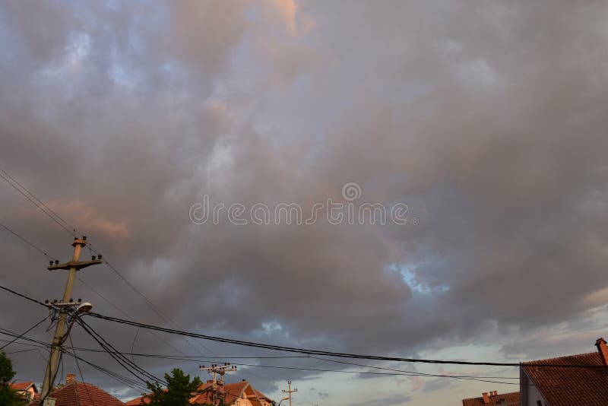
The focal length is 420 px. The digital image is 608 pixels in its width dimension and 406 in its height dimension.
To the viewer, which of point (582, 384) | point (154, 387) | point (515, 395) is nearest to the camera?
point (154, 387)

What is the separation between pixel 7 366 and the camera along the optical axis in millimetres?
26250

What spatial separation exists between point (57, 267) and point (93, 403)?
20.4m

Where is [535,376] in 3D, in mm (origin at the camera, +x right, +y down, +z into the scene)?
(21537, 16162, 39000)

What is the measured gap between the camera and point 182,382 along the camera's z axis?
80.8 feet

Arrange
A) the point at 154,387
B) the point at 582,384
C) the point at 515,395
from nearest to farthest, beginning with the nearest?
the point at 154,387, the point at 582,384, the point at 515,395

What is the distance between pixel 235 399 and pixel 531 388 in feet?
120

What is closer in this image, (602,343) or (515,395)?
(602,343)

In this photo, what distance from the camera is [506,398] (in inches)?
2943

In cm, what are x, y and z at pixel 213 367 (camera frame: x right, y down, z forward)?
(-977, 1769, 4506)

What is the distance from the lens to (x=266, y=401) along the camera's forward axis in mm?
67188

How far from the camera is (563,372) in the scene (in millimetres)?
38469

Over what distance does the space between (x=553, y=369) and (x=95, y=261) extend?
40818 mm

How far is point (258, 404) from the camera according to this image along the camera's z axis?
62.9 metres

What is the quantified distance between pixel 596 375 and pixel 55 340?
139 ft

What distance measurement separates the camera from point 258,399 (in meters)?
62.6

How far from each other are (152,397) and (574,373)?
119ft

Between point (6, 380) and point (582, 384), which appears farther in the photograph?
point (582, 384)

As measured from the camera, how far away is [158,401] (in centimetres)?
2416

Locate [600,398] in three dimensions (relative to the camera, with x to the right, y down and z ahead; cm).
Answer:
(2446, 1613, 3453)

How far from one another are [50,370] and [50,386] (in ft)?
1.83

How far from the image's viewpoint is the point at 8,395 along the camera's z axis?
24.5 metres
